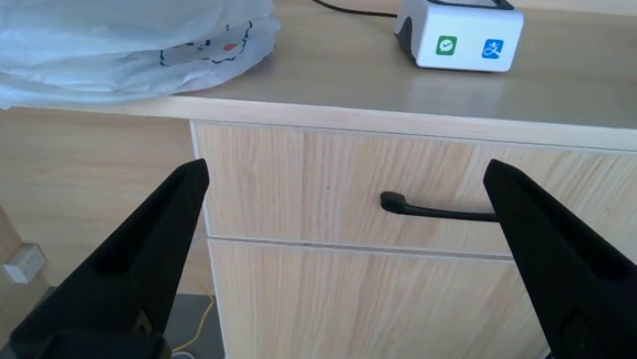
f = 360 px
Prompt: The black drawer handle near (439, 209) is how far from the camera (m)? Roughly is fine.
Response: 0.31 m

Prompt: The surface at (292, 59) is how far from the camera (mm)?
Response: 335 mm

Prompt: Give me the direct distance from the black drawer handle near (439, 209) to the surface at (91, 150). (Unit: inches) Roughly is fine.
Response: 33 in

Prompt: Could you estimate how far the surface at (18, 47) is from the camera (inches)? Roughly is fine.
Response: 7 in

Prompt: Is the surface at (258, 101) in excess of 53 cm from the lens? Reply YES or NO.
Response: NO

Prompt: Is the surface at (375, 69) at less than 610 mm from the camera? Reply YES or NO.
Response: YES

